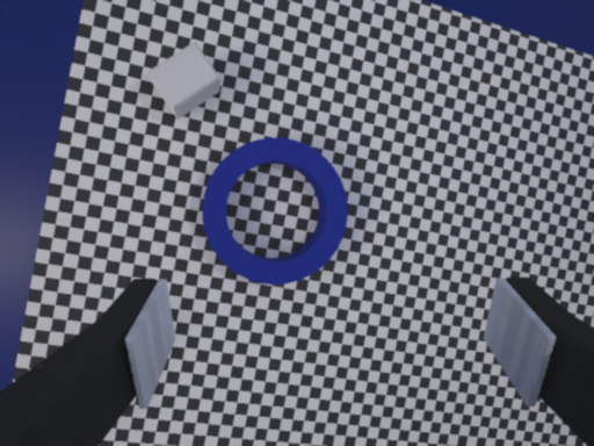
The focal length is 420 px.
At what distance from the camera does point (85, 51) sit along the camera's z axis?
30.2cm

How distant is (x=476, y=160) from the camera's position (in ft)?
1.208

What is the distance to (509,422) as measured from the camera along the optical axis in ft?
1.278

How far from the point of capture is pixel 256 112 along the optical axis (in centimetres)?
32.9

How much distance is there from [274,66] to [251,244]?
0.142 m

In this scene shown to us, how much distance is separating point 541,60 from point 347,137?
197 millimetres

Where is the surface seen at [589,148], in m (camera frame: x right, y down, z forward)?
(0.276, -0.070, 0.391)

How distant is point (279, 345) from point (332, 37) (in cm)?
25.5

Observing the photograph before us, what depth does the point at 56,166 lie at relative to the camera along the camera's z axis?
0.993ft

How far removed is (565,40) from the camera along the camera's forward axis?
1.395 meters

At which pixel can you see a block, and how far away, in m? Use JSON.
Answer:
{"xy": [186, 80], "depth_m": 0.280}

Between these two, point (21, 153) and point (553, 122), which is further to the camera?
point (21, 153)

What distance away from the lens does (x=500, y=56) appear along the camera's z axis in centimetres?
36.8

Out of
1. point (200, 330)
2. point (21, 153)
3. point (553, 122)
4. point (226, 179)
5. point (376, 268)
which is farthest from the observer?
point (21, 153)

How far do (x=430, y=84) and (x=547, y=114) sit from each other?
0.387ft

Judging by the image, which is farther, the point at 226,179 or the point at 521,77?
the point at 521,77

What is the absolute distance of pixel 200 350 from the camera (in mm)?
330

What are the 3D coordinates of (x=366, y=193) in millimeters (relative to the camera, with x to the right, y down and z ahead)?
(58, -25, 350)
